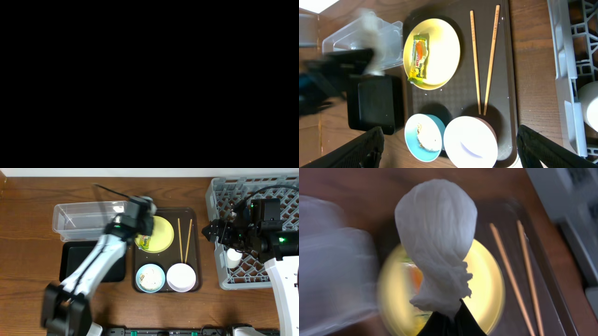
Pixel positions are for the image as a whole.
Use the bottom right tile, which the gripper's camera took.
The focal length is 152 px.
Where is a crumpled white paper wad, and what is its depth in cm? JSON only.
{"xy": [437, 238], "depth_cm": 8.8}
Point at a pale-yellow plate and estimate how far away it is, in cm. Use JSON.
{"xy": [488, 286], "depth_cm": 26.1}
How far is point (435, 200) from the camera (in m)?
0.096
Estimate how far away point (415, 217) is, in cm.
9.2
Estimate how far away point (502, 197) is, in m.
0.320
